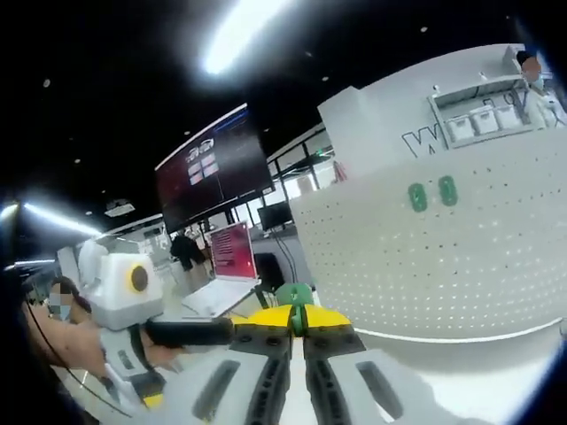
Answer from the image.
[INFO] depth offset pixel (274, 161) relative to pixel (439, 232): 4.68 metres
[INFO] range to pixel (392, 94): 2.03 metres
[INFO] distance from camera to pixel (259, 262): 2.62 metres
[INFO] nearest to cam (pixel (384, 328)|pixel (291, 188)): pixel (384, 328)
